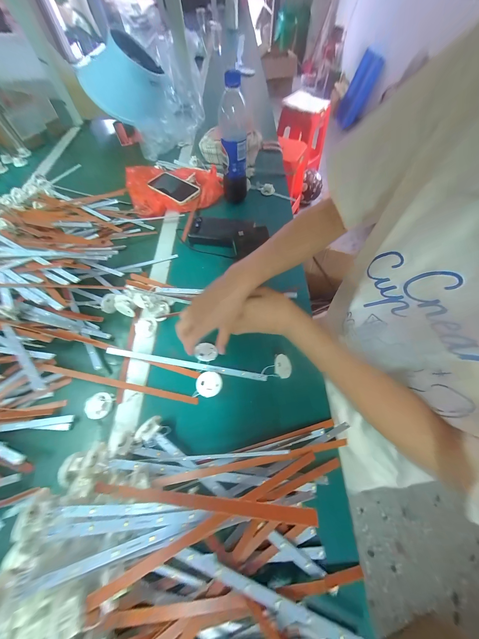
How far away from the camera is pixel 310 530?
0.26 meters

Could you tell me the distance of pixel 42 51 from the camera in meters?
0.58

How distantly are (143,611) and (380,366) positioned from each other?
36.1 centimetres

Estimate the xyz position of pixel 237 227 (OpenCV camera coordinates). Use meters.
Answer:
(-0.005, -0.219, 0.490)

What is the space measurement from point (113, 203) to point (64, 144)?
1.449 feet

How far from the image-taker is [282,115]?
4.950ft

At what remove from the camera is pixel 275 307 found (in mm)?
306

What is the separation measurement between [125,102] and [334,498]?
1.01 meters

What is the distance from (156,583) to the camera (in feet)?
0.75

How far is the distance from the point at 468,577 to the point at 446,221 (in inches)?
48.58

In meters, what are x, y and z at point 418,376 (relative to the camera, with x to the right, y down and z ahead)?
(0.199, 0.063, 0.229)

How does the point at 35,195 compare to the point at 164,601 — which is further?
the point at 35,195

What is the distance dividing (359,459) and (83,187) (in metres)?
1.37

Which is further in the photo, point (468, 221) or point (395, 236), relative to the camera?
point (395, 236)

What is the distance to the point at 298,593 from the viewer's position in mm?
225

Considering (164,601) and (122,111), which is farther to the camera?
(122,111)

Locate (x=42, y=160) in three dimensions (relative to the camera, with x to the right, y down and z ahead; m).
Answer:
(-0.663, -0.535, 0.695)

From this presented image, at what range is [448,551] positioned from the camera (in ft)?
2.42

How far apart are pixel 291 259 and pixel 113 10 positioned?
6.836ft

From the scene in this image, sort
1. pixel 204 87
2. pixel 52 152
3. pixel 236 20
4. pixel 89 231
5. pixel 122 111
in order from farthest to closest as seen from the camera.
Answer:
pixel 236 20, pixel 204 87, pixel 52 152, pixel 122 111, pixel 89 231

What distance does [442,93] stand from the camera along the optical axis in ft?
0.57

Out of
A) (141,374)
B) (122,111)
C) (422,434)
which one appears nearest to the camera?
(422,434)

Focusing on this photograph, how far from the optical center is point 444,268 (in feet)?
0.62
